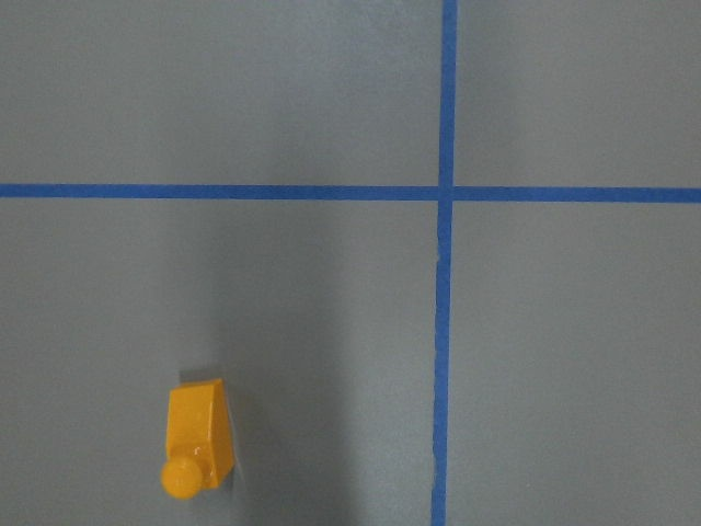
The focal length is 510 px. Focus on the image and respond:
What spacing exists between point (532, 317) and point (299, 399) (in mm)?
172

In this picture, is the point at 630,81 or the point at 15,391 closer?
the point at 630,81

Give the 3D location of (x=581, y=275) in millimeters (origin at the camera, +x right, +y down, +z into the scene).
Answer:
(156, 10, 345)

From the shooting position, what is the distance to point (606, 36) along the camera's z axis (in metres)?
0.339

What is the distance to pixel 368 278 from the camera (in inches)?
13.94

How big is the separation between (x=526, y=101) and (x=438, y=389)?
206 millimetres

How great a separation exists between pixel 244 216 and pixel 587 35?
264mm

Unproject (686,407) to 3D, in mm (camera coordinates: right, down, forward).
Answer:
(227, 99, 343)

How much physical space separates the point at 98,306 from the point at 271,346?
0.130m

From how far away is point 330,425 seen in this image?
1.177 feet

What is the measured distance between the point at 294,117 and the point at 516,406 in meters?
0.253

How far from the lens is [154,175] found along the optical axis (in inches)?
14.25

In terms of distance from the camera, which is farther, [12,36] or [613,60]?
[12,36]

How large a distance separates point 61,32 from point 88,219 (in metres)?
0.136

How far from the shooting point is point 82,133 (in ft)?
1.195

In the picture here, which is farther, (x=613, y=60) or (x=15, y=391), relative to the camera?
(x=15, y=391)

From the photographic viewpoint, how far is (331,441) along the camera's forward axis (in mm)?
359

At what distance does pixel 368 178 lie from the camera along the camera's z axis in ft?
1.156

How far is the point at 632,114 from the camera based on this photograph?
0.339 meters

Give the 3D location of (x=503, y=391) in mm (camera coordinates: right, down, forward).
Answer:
(105, 90, 350)

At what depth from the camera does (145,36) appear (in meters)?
0.360
